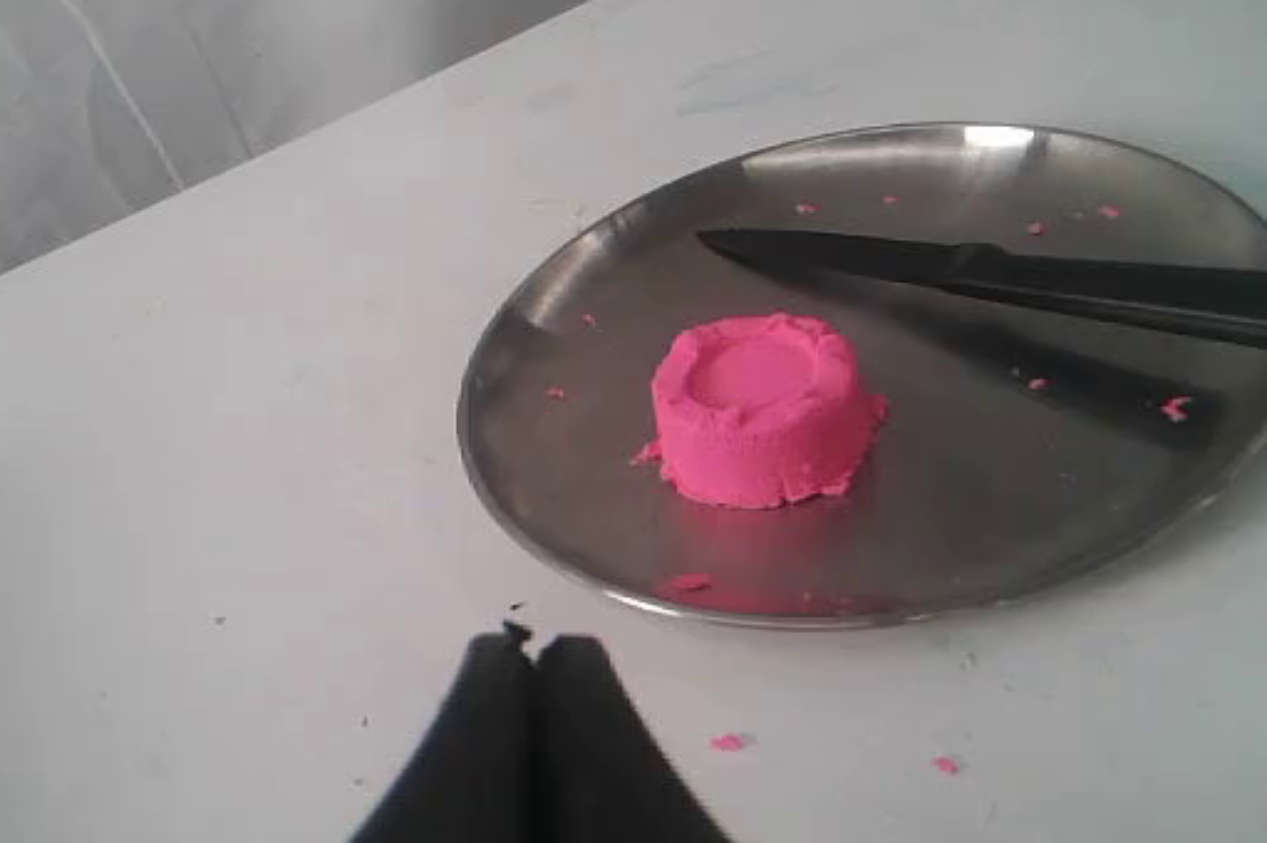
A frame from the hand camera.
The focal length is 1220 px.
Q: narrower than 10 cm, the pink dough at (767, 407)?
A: Yes.
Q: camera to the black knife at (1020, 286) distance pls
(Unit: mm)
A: 369
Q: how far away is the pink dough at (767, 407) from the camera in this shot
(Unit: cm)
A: 35.0
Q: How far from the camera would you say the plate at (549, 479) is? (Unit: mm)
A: 393
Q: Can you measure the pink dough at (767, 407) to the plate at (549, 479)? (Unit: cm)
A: 7.9
